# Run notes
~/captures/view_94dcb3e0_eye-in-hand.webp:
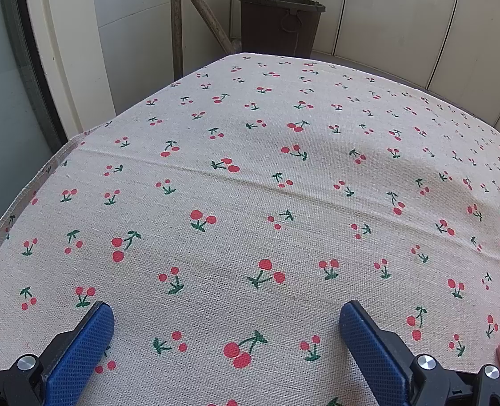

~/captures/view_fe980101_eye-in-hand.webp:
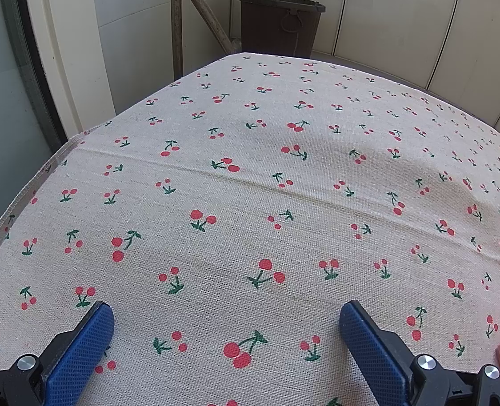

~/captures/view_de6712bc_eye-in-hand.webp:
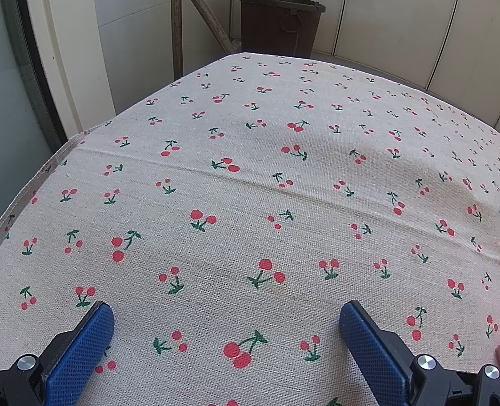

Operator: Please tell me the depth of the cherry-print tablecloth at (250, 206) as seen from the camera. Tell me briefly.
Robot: Estimated at 15 cm.
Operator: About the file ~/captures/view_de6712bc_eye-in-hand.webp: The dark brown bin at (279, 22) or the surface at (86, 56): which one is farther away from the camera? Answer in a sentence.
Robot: I'd go with the dark brown bin at (279, 22).
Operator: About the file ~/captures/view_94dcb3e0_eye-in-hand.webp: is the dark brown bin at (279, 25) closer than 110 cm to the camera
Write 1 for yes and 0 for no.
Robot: 1
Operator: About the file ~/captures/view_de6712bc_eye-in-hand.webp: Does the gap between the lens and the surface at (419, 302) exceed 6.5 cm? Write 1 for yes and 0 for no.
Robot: 1
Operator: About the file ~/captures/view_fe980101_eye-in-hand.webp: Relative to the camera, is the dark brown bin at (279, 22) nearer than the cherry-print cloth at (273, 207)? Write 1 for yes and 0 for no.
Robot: 0
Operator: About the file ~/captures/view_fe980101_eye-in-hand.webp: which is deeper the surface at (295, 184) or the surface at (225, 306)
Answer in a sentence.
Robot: The more distant is the surface at (295, 184).
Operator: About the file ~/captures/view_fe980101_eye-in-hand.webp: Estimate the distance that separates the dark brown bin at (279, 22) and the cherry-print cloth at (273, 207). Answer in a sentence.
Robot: It comes to 72 cm.
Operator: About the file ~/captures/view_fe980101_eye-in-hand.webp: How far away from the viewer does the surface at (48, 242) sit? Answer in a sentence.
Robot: It's 12 cm away.
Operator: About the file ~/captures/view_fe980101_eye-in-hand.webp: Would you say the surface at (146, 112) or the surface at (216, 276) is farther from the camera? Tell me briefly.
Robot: the surface at (146, 112)
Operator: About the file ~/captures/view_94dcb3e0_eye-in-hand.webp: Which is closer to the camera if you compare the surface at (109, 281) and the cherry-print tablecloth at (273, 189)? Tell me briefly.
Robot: Should be the surface at (109, 281).
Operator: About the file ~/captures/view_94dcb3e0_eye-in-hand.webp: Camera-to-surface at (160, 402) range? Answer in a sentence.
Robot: I'd estimate 8 cm.
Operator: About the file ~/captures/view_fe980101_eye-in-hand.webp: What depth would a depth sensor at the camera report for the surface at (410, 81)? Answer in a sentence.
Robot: It's 92 cm away.
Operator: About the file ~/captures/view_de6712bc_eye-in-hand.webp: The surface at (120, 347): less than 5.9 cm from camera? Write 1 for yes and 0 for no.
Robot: 0
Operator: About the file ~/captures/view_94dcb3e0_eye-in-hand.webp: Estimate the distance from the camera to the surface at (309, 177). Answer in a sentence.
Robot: The camera is 17 cm from the surface at (309, 177).
